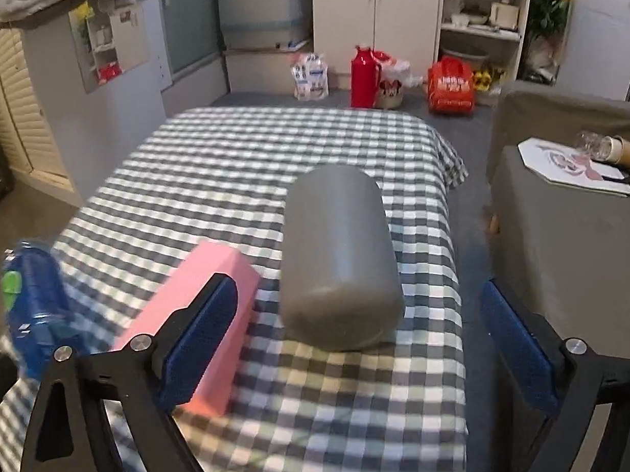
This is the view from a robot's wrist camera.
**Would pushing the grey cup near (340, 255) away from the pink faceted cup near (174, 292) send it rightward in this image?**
yes

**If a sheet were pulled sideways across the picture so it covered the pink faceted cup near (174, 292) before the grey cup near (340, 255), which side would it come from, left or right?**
left

